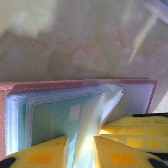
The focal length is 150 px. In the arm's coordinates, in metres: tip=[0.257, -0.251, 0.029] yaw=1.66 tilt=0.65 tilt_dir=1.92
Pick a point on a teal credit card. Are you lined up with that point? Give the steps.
Teal credit card: pixel (53, 120)
Where the gripper would land if it went straight down: (76, 130)
Error right in the picture ≈ -0.018 m
Error up in the picture ≈ 0.016 m
Picture right, in the arm's axes = (cos(yaw), sin(yaw)) = (cos(1.66), sin(1.66)) = (-0.089, 0.996)
Picture up, in the arm's axes = (-sin(yaw), cos(yaw)) = (-0.996, -0.089)
Move = error right × picture right + error up × picture up = -0.018 × (-0.089, 0.996) + 0.016 × (-0.996, -0.089) = (-0.014, -0.019) m
Goal = tip + move = (0.257, -0.251) + (-0.014, -0.019) = (0.243, -0.270) m
Distance to move = √((-0.014)² + (-0.019)²) = 0.024 m
Lined up (within 0.02 m)? 0.024 ≥ 0.02, so no
